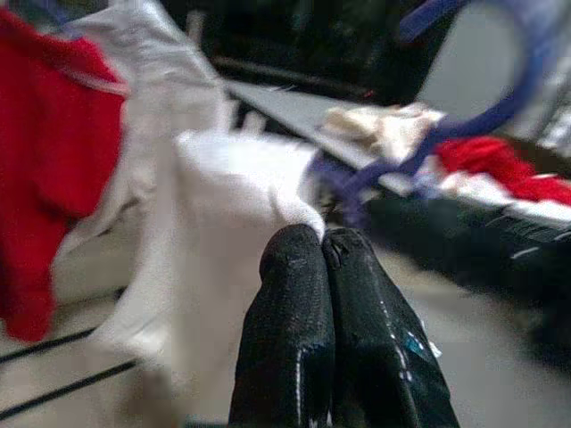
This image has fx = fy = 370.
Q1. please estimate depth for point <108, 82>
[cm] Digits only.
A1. 51.3

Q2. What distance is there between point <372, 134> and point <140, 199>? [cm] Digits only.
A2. 48.7

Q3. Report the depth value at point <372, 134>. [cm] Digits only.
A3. 77.8

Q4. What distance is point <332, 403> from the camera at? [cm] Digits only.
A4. 6.2

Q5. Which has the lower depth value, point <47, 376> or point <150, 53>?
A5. point <150, 53>

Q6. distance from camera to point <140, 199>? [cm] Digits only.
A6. 64.2

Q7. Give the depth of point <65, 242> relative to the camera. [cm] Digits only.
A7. 65.9

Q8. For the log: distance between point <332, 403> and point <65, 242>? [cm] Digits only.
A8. 72.8

